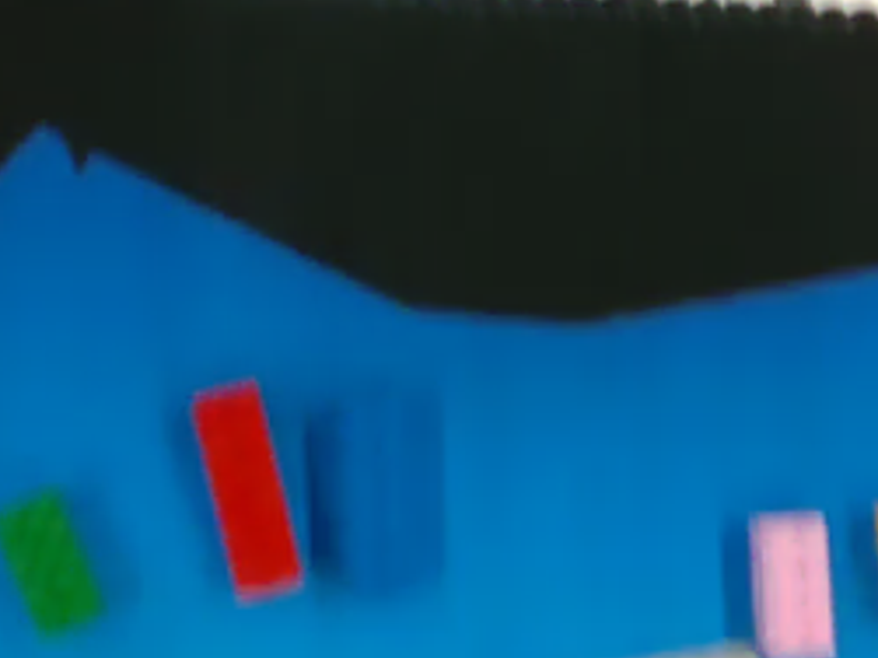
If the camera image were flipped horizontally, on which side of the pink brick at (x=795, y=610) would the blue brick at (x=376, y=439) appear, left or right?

right

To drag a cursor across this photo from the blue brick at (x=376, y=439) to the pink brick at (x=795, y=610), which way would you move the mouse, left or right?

right

